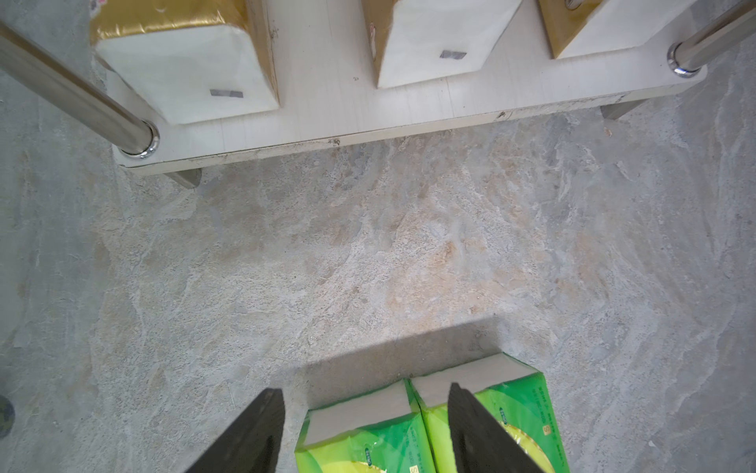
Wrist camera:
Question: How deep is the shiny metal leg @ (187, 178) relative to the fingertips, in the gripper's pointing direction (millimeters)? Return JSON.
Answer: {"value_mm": 183}

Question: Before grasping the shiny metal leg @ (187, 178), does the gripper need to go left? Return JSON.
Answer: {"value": true}

